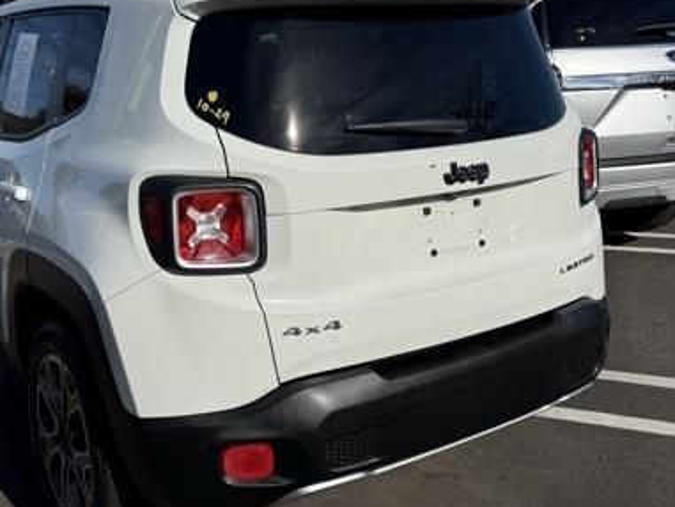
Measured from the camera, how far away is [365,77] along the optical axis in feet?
8.25

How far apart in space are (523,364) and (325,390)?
71 centimetres

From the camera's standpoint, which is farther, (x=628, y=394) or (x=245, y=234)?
(x=628, y=394)

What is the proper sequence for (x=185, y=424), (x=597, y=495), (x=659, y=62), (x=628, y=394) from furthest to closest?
(x=659, y=62)
(x=628, y=394)
(x=597, y=495)
(x=185, y=424)

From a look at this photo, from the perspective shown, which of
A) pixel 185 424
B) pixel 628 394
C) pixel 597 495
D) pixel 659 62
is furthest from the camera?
pixel 659 62

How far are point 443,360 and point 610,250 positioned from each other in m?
4.41

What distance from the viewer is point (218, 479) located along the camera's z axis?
7.64 ft

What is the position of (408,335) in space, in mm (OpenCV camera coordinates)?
(196, 229, 2533)

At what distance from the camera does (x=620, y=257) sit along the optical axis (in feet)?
21.3

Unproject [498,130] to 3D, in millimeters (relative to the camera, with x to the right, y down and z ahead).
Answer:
(501, -386, 2790)

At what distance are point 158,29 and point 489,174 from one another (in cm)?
107

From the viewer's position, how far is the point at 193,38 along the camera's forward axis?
2396mm

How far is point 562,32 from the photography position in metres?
5.53

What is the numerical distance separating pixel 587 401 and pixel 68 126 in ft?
8.54

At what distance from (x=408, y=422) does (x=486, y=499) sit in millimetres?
947

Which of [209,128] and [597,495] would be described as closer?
[209,128]

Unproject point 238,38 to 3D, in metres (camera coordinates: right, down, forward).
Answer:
(-0.27, -0.60, 2.41)

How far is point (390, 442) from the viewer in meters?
2.47

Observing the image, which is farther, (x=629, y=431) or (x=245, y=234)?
(x=629, y=431)

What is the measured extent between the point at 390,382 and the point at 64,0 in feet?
5.86

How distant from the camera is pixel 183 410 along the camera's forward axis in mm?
2293

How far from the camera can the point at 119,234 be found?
234cm

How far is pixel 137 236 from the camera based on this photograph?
2298mm
